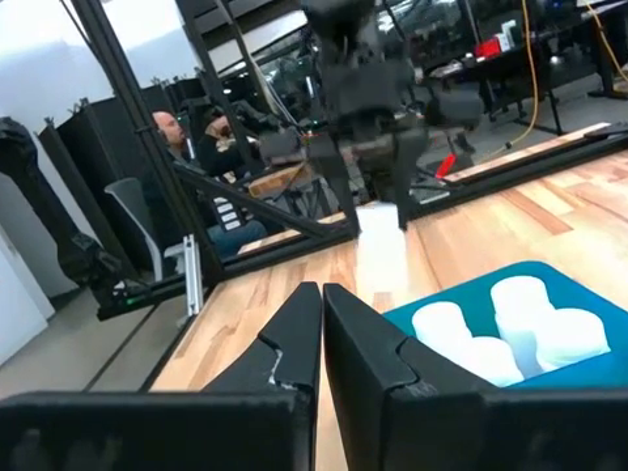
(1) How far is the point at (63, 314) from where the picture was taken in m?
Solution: 4.25
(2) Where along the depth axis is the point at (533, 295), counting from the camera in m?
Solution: 0.31
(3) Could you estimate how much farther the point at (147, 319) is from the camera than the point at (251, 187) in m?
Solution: 1.41
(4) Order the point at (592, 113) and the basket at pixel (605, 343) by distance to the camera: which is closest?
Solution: basket at pixel (605, 343)
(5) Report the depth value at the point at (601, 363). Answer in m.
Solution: 0.25
